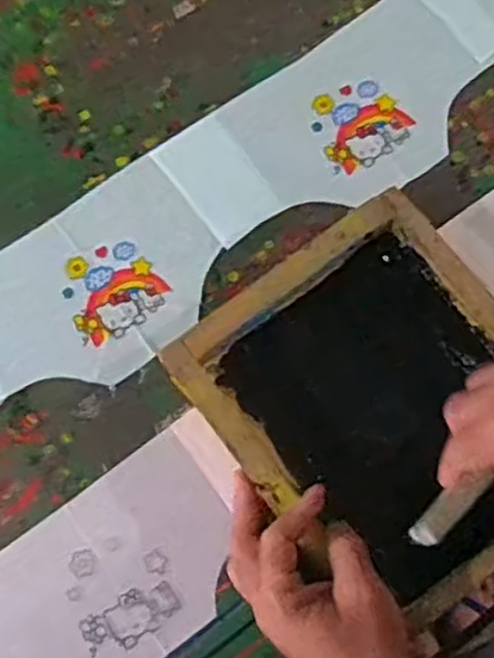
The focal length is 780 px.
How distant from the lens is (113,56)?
0.71m

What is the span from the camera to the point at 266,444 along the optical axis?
1.908 ft

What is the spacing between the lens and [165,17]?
714 mm

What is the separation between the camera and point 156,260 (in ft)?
2.12

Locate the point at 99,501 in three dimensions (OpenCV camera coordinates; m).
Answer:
(-0.110, 0.131, 0.592)

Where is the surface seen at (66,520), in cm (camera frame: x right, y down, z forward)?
(-13.5, 14.4, 59.0)

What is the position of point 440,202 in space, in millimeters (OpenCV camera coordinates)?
(161, -105, 640)

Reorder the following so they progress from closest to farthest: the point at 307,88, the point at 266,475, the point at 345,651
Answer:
the point at 345,651 → the point at 266,475 → the point at 307,88

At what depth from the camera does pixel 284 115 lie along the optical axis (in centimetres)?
67.7

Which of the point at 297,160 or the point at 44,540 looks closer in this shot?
the point at 44,540

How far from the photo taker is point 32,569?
57.6 centimetres

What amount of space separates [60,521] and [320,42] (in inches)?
18.10

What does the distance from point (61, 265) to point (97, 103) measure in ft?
0.50

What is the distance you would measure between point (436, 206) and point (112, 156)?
0.28m

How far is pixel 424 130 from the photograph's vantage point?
662 millimetres

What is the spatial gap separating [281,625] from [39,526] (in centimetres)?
20.9

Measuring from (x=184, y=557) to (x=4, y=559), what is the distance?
13.2cm

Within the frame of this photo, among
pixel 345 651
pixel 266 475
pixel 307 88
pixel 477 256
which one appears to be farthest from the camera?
pixel 307 88

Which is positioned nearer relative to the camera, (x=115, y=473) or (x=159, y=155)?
(x=115, y=473)

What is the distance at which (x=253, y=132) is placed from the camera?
67.5 centimetres

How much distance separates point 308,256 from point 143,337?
0.15m

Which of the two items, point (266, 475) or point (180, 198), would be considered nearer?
point (266, 475)

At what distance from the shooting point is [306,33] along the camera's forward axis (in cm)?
70.5
